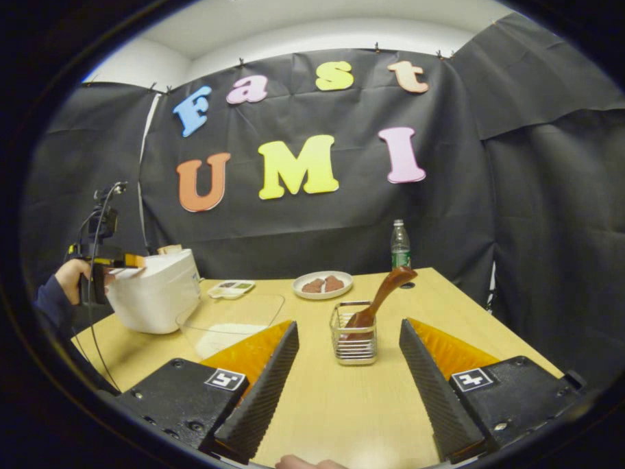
[request] If I drew a straight line from point (439, 225) to point (326, 185), how long would it be? Give it in centimetres.
[reply] 52.9 centimetres
[request] If I drew a straight line from point (228, 286) to point (268, 266), how long would it be? Give it in centimetres.
[reply] 22.2 centimetres
[request] If I drew a straight line from point (197, 337) to point (523, 296), how long would it be? Give it in centimetres.
[reply] 111.4 centimetres
[request] I want to know how far point (439, 225) is from the camera. Give it in centimetres.
[reply] 83.1 centimetres
[request] Guess how far point (197, 337) is from the lens. Give it in centimetres.
[reply] 34.4 centimetres
[request] Which one's nearer, point (508, 362) or point (228, 286)?
[reply] Point (508, 362)
